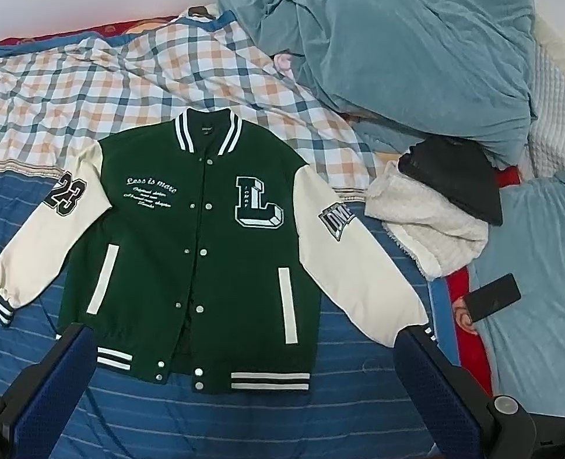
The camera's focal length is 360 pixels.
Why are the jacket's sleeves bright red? They aren't red; they're cream.
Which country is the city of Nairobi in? Nairobi is in Kenya.
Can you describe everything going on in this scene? A dark green varsity jacket with cream sleeves is laid out flat on bedding with a blue striped section and a checked section. Pale blue fabric, a cream fluffy cloth, a black folded item and a dark phone-like object lie around it. Two dark gripper fingers reach in from the bottom corners.
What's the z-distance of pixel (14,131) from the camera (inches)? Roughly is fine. 31
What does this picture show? It shows a varsity jacket spread out on a bed, seen from above between two dark gripper fingers.
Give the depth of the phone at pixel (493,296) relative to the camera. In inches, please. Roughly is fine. 28
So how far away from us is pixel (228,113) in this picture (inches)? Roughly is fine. 34
